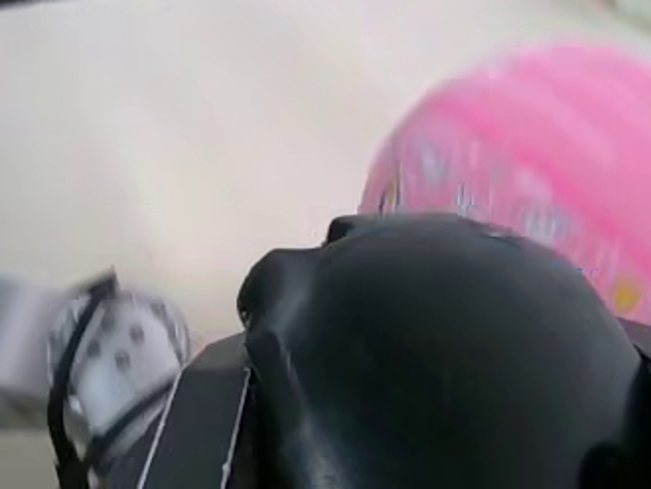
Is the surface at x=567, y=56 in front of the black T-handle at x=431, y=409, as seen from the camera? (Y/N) N
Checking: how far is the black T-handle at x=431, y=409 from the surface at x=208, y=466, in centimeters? 2.0 cm
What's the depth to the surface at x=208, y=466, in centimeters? 6.5 cm
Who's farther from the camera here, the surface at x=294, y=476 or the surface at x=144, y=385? the surface at x=144, y=385
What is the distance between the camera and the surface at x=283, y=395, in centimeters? 7.1 cm
